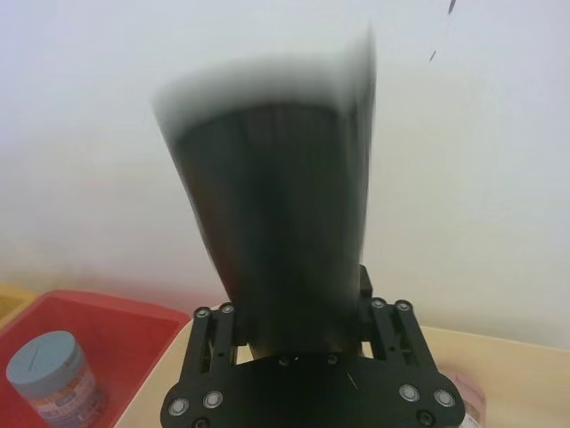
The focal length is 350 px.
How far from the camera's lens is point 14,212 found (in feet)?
1.246

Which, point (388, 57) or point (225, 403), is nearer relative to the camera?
point (225, 403)

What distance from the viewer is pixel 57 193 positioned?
344 mm

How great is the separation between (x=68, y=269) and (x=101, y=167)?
0.170 m

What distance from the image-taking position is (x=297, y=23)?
21.6cm

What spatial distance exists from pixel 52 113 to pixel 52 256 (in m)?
0.185

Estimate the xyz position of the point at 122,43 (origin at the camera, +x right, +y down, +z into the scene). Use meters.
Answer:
(-0.117, -0.122, 0.248)

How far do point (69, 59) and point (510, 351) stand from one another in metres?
0.390

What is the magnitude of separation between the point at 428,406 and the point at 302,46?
0.206 meters

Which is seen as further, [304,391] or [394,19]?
[394,19]

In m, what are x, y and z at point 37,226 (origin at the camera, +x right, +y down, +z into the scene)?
(-0.274, 0.014, 0.381)

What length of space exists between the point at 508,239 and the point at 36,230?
1.506 ft

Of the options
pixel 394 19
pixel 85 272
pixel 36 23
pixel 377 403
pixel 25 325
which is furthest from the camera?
pixel 85 272

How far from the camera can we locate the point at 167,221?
319mm

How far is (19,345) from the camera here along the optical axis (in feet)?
1.107

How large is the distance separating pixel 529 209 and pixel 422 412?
0.662 feet

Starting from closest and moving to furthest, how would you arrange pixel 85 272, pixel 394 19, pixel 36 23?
1. pixel 394 19
2. pixel 36 23
3. pixel 85 272

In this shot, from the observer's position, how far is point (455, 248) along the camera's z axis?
267mm

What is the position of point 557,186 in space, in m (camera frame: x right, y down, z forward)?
(0.178, -0.018, 0.228)

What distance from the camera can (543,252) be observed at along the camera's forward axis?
0.251 m

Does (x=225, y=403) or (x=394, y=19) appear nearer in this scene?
(x=225, y=403)

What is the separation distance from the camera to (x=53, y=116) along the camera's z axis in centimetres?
29.6

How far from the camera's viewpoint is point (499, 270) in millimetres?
267
